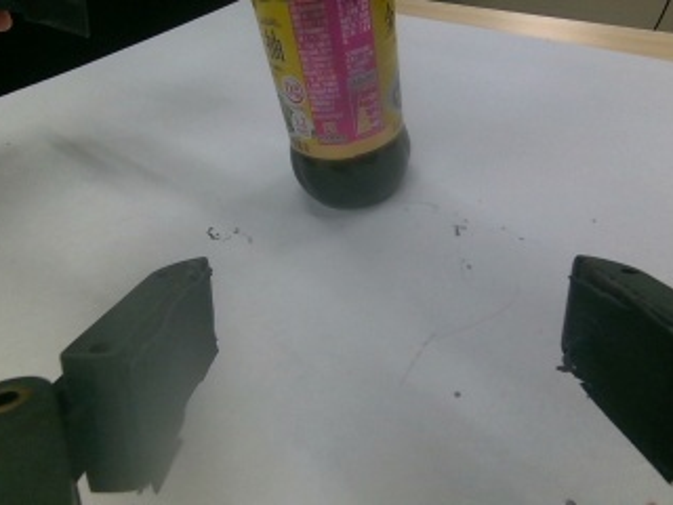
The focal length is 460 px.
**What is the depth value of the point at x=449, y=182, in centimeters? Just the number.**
25.0

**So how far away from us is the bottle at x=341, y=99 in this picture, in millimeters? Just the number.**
200

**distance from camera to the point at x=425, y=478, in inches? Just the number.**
5.7

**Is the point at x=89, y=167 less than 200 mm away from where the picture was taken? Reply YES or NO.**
NO

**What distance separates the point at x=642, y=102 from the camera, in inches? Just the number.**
10.9

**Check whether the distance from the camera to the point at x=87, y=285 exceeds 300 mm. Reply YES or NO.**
NO

